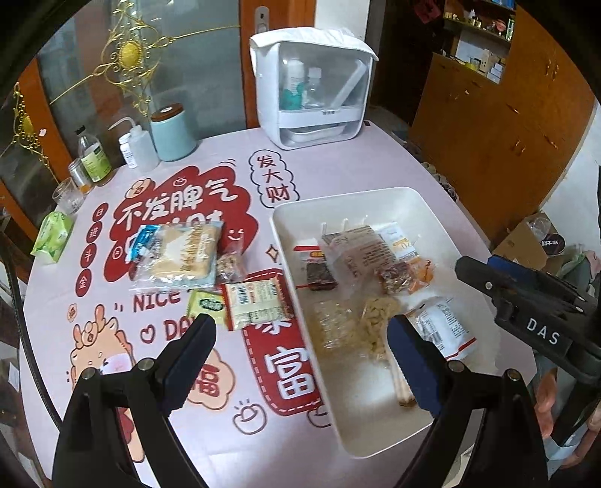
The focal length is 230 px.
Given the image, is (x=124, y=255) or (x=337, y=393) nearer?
(x=337, y=393)

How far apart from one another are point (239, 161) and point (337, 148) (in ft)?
0.820

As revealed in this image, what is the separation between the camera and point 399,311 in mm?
290

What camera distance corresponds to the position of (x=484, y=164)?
1.208m

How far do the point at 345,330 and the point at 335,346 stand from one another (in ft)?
0.079

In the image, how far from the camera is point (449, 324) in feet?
0.819

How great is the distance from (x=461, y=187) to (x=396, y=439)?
6.344 feet

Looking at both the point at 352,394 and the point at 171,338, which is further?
the point at 171,338

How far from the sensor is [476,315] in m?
0.245

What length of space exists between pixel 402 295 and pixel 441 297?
0.070 m

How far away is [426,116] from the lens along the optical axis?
1560 mm

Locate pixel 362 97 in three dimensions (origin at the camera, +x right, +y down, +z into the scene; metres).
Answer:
(0.160, -0.394, 0.463)

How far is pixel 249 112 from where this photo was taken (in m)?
0.576

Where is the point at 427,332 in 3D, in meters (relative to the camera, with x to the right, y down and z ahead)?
(0.165, 0.099, 0.252)

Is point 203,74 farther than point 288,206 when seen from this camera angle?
Yes

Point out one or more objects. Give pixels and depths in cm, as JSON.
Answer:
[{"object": "glossy printed tablecloth", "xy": [188, 203], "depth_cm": 42.3}]

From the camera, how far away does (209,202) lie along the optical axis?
426 millimetres

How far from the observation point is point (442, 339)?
24.2cm
